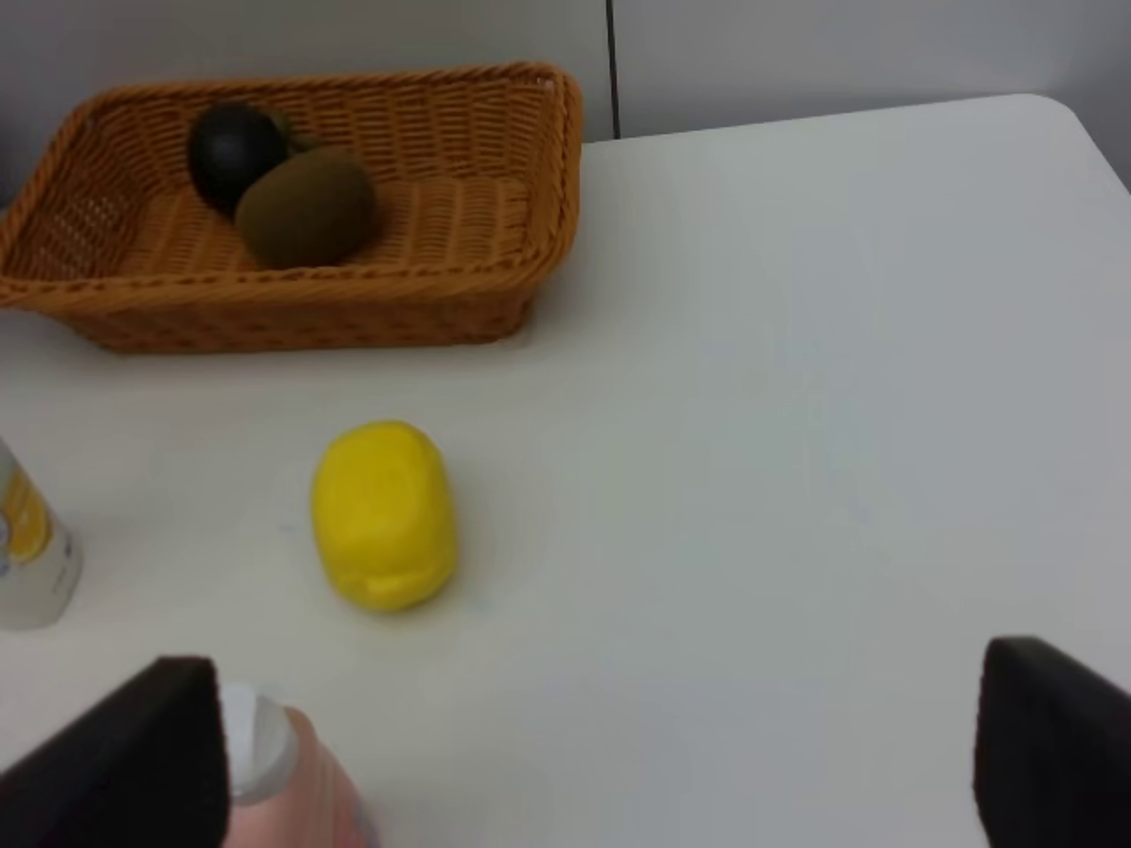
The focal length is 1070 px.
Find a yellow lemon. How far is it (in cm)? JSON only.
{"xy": [382, 516], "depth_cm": 40.9}
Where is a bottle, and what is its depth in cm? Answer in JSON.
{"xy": [296, 799], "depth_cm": 30.4}
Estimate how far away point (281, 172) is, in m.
0.571
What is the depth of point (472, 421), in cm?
51.4
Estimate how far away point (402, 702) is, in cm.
41.9
